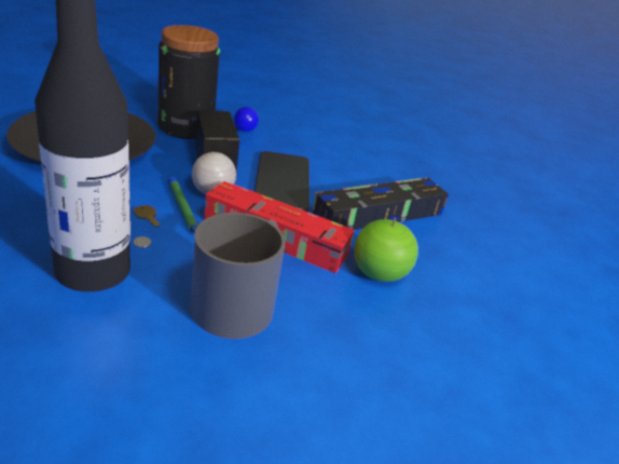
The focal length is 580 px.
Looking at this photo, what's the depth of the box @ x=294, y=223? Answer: 0.668 m
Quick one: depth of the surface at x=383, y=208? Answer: 0.753 m
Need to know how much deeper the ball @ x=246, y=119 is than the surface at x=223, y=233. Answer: 0.335 m
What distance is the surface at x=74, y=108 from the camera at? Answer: 0.472 m
